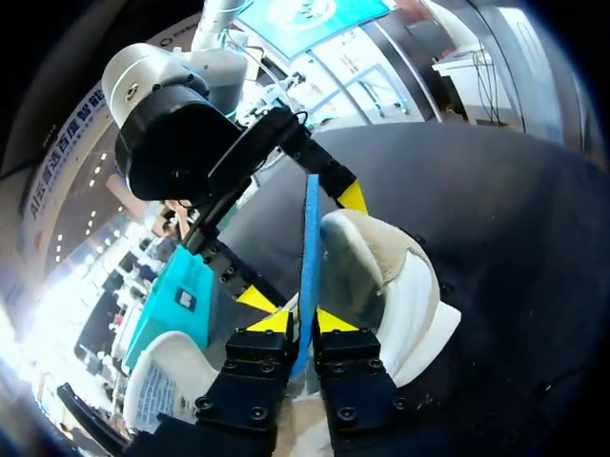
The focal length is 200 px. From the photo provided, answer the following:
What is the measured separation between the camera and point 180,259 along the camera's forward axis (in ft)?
1.61

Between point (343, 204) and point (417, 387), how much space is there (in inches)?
6.04

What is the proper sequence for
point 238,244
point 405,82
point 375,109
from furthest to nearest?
1. point 375,109
2. point 405,82
3. point 238,244

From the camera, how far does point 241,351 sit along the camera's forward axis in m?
0.07

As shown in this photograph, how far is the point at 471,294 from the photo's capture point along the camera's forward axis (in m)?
0.12

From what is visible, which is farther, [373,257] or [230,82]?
[230,82]

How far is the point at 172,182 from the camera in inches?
3.83

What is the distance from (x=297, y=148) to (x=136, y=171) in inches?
4.02

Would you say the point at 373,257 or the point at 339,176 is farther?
the point at 339,176

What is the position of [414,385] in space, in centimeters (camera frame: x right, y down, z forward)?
(8.6, 11.8, 10.5)

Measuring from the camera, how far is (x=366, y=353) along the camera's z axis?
0.07 meters

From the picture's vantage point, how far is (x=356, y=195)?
0.425ft

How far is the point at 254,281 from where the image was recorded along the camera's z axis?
0.15m

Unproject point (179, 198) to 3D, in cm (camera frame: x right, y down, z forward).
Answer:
(-8.3, -2.3, 11.5)

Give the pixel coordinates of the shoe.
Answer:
[381, 276]

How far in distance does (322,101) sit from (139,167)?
2086 mm

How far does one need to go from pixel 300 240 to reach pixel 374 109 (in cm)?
332.3

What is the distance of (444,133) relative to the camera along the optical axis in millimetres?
250
